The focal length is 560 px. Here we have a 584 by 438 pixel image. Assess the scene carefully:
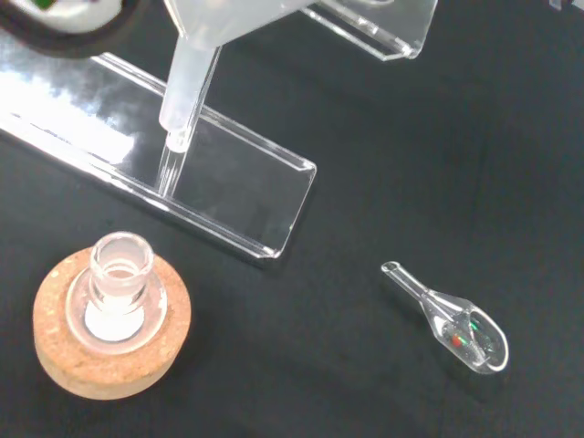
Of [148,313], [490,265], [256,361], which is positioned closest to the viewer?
[148,313]

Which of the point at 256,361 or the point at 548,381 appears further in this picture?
the point at 548,381

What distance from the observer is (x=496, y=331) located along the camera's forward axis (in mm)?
398

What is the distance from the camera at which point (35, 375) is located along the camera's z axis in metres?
0.291

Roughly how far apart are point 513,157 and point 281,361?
338 millimetres

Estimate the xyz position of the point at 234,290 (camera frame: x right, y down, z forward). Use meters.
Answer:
(-0.039, 0.046, 0.359)

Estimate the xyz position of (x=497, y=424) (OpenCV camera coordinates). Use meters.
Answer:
(0.136, 0.138, 0.378)

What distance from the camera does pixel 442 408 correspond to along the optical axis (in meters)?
0.369

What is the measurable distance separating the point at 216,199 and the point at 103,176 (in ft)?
0.249

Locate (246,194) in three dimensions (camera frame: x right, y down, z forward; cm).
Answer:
(-3.5, -1.8, 40.4)

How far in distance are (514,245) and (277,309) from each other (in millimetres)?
234

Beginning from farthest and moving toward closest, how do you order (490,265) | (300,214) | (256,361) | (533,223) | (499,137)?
(499,137) → (533,223) → (490,265) → (300,214) → (256,361)

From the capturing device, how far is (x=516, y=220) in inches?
19.72

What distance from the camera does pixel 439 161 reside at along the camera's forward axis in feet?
1.661

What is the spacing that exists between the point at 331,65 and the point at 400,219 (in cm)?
17.2

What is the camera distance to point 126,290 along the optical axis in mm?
259

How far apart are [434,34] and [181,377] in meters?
0.480

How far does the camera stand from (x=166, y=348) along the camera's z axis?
0.297 metres

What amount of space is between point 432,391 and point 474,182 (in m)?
0.213

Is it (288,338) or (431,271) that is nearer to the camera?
(288,338)

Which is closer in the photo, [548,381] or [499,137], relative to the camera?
[548,381]

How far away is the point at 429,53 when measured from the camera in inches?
23.59

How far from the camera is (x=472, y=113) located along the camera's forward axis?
56.6 cm
